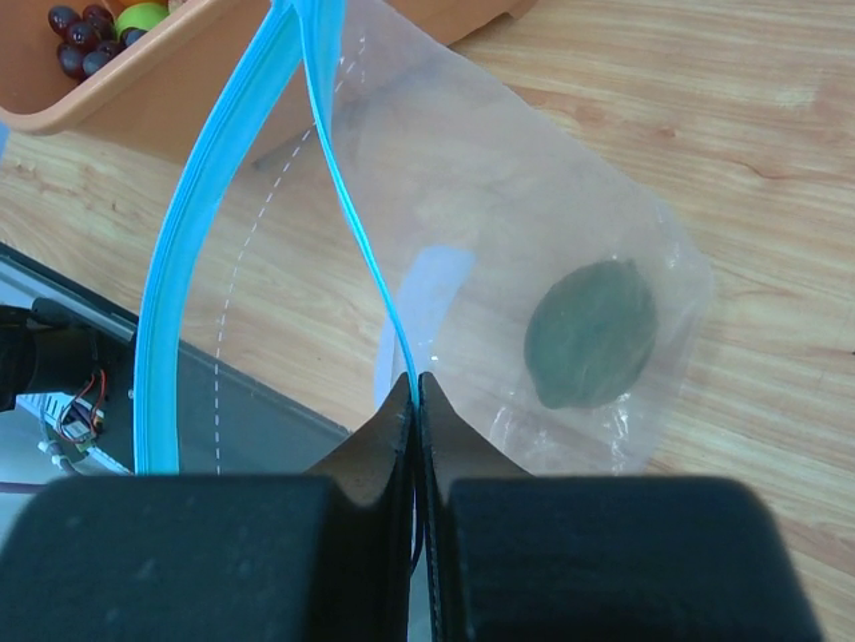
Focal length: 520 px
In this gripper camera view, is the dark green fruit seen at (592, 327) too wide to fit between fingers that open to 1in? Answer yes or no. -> Yes.
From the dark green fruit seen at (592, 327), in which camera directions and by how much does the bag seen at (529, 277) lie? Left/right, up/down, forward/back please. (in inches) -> 1.4 left, then 1.2 up, then 0.7 forward
